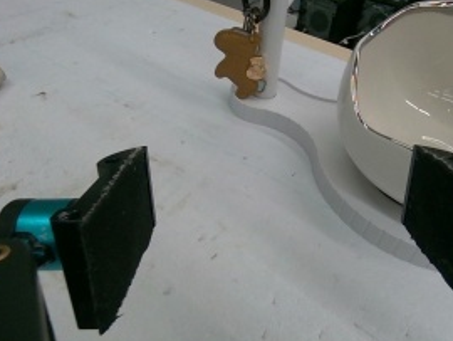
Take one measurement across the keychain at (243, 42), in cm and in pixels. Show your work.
Physical size ≈ 3.4 cm
Edge pixels: (215, 41), (260, 44)
Apparent size = √((260 − 215)² + (44 − 41)²) = 45 px
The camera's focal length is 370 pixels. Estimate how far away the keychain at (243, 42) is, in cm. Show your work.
Depth = focal length × physical size / apparent size = 370 × 3.4 / 45 = 28.0 cm
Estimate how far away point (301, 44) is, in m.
0.415
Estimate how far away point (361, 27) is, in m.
1.612
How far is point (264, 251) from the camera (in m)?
0.210
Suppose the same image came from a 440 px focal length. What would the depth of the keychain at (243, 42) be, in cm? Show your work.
Depth = focal length × physical size / apparent size = 440 × 3.4 / 45 = 33.2 cm
